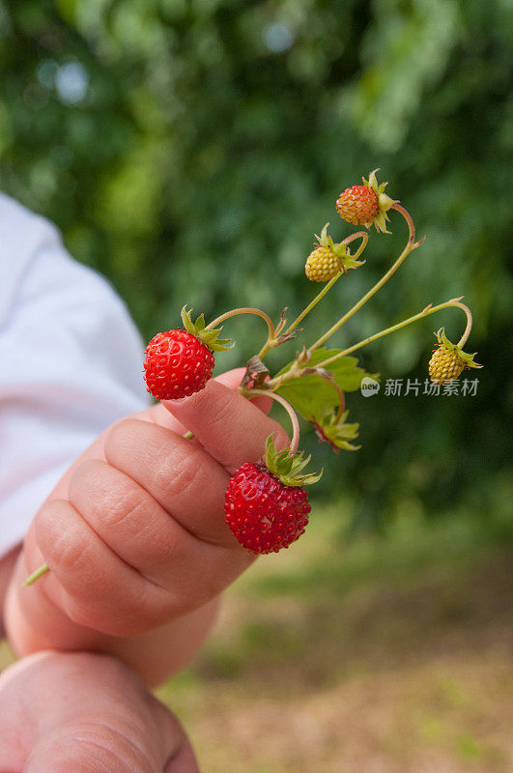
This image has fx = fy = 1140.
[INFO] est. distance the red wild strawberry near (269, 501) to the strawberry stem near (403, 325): 3.9 centimeters.
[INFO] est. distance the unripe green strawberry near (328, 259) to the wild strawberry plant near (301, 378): 3.0 centimeters.
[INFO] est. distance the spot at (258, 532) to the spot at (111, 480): 4.2 centimeters.
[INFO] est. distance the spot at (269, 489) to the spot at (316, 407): 2.3 centimeters.
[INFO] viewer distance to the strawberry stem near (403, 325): 19.5 centimeters.
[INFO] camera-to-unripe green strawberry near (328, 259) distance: 19.8 centimeters.
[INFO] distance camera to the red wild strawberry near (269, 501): 20.2 centimeters.
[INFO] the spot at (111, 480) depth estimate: 23.3 centimeters.
